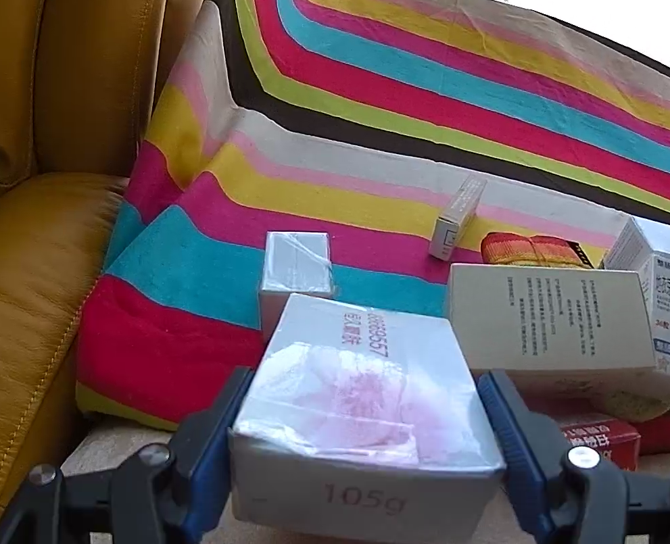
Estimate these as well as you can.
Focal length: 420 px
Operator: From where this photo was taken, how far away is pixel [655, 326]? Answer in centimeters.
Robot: 15.5 cm from the camera.
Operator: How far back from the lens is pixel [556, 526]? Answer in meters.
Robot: Its depth is about 0.058 m.
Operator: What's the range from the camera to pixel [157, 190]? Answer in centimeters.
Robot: I'd estimate 27.1 cm.
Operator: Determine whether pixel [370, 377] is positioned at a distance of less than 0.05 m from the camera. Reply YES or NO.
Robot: NO
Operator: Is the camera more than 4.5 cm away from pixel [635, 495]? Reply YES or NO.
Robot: YES
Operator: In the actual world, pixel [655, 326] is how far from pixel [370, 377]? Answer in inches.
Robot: 5.9 in or so.
